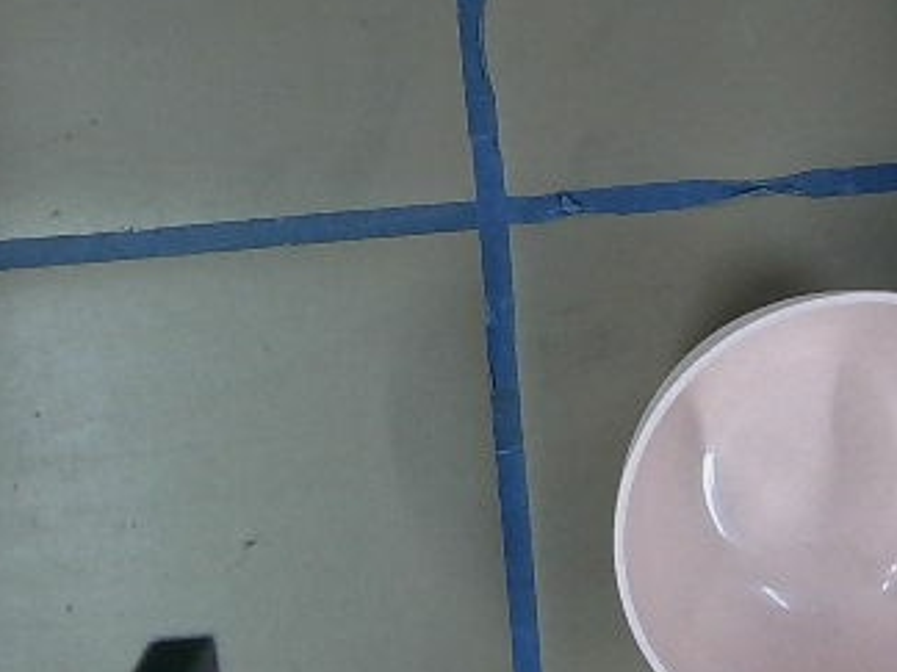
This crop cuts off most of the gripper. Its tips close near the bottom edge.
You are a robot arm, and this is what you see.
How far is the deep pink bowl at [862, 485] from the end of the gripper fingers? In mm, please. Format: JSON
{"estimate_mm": 316}
